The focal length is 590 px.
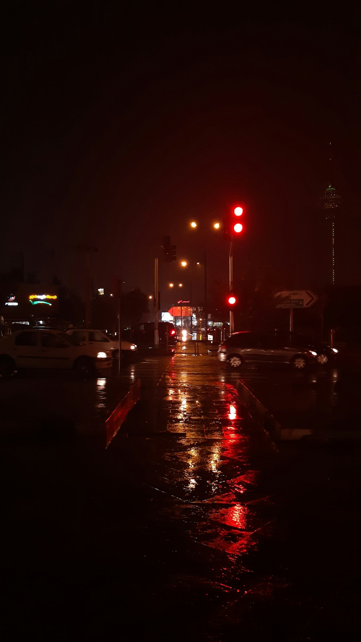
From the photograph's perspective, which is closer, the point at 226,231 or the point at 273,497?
the point at 273,497

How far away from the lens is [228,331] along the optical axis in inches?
1649

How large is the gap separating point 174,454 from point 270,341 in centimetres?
1629

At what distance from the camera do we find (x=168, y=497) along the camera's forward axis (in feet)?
21.4

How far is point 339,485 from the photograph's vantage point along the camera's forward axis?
7047 millimetres

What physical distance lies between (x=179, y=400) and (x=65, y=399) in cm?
282

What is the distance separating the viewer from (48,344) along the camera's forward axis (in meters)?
19.5

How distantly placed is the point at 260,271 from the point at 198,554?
139ft

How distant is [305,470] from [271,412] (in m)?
3.80

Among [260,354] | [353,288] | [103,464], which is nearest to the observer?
[103,464]

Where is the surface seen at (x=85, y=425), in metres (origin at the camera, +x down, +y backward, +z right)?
(1.82, -10.28, -1.64)

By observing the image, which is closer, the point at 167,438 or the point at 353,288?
the point at 167,438

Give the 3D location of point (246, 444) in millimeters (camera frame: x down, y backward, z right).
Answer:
(2003, -9625, 1064)

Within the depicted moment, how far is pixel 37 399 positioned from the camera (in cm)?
1360

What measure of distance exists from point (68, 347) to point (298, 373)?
9.01 meters

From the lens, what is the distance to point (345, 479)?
7340 mm

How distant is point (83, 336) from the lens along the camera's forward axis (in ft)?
81.8

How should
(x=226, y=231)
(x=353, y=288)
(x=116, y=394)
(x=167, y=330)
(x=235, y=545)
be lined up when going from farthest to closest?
(x=353, y=288) > (x=167, y=330) > (x=226, y=231) > (x=116, y=394) > (x=235, y=545)

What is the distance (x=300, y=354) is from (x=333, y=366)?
3.63 metres

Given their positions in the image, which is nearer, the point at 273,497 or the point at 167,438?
the point at 273,497

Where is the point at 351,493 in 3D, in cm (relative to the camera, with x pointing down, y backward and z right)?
(195, -668, 193)

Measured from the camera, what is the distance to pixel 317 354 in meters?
24.6

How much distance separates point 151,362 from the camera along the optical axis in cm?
2884
